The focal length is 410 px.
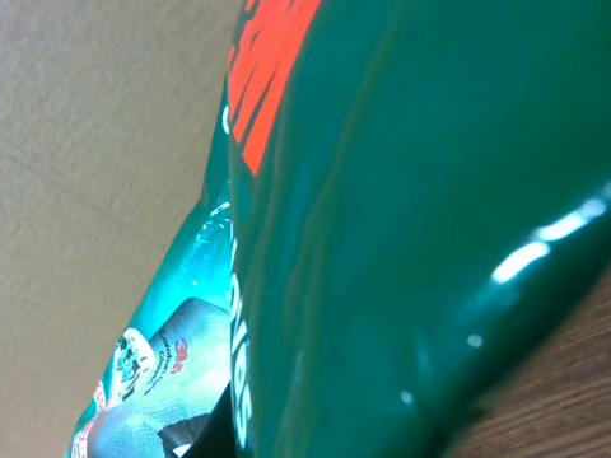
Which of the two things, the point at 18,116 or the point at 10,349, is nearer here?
the point at 18,116

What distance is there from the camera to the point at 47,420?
313mm

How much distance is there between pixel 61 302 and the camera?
0.231m

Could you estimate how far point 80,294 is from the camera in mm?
230

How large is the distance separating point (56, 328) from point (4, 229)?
0.082m

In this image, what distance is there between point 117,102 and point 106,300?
0.127 metres

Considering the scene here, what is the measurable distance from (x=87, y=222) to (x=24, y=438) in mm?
257

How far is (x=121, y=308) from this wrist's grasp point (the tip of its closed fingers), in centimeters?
18.3

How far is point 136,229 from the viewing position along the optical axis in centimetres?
20.7

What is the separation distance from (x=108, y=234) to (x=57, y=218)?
0.025m

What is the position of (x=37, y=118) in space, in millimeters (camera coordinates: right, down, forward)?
(-111, -46, 161)

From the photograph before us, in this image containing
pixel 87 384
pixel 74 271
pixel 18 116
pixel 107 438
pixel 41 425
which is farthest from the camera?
pixel 41 425

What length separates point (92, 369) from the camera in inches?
11.02

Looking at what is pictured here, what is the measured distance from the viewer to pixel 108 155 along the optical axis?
0.177 meters

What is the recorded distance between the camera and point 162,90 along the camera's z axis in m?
0.166

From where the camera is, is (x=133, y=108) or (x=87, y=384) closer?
(x=133, y=108)

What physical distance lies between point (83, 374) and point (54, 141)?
190 mm

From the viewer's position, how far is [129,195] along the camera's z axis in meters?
0.193

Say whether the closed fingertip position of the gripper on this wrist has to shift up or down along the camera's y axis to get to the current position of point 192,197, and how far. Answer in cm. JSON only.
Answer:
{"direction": "up", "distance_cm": 5.0}

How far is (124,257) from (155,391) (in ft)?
0.386

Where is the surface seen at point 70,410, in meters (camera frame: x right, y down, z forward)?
(-0.185, 0.143, 0.309)

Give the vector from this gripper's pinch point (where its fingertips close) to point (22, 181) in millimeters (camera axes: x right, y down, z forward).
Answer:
(-120, -56, 82)

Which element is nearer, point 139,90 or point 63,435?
point 139,90

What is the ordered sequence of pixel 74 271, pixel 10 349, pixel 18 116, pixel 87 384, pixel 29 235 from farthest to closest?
pixel 87 384, pixel 10 349, pixel 74 271, pixel 29 235, pixel 18 116

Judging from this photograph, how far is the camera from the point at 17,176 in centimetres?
17.4

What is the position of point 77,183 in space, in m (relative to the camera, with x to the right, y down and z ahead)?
(-0.106, -0.021, 0.183)
